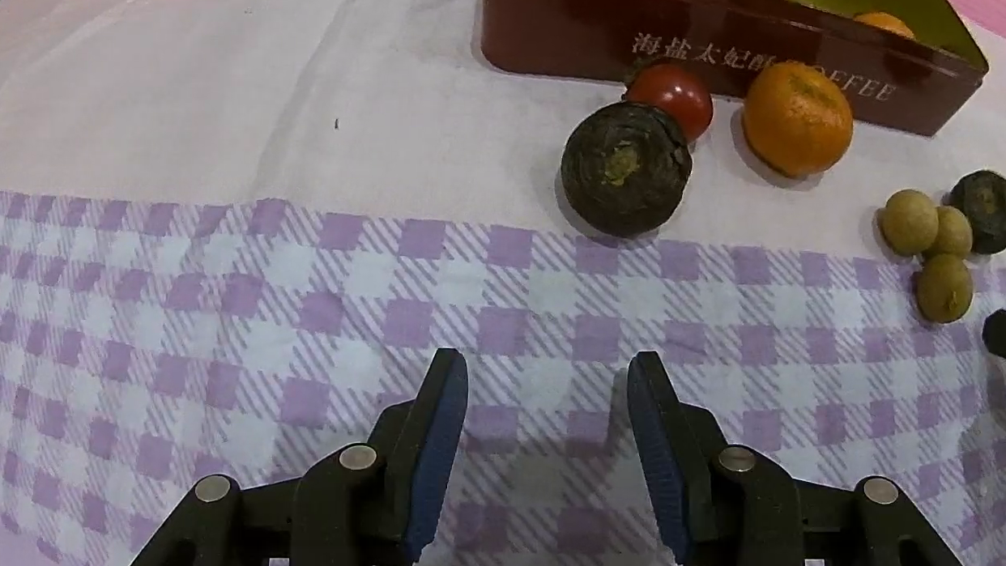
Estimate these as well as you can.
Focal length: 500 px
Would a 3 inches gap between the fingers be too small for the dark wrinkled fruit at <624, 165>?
No
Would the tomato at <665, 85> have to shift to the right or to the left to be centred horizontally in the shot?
left
